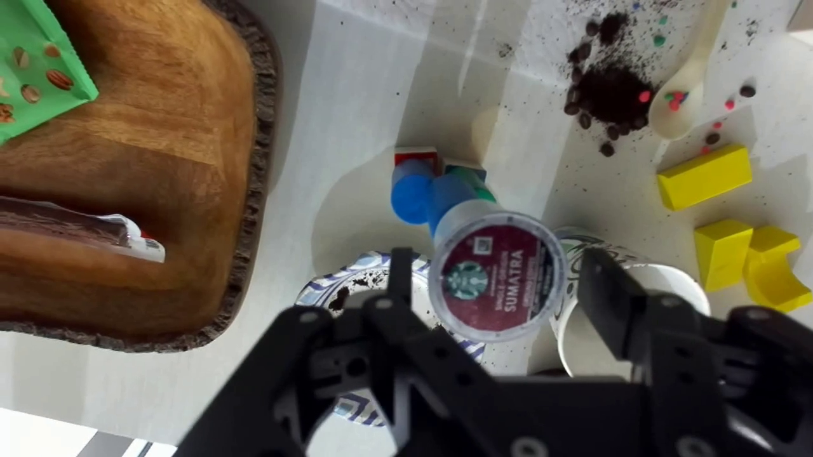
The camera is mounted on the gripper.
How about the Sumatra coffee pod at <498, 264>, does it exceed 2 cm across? yes
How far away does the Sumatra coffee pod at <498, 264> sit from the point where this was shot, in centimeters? 17.2 cm
